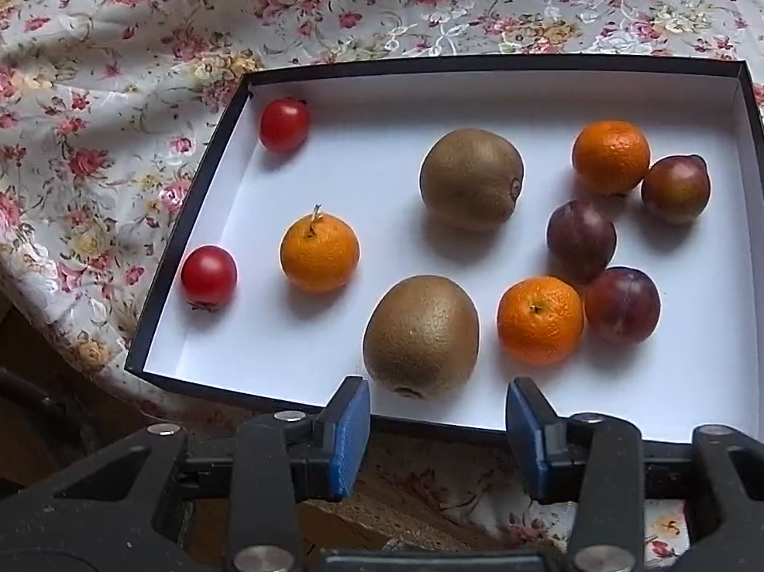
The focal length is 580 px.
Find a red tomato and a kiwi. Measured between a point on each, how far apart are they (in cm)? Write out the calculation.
Red tomato: at (286, 116), depth ≈ 35.3 cm
Kiwi: at (420, 344), depth ≈ 24.4 cm
Difference across the image ≈ 15.4 cm
Depth difference = 35.3 - 24.4 = 10.9 cm
Distance = √(difference across the image² + depth difference²) = √(15.4² + 10.9²) = 18.9 cm
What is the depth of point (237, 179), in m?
0.366
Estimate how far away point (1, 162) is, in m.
0.307
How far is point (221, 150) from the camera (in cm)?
34.9
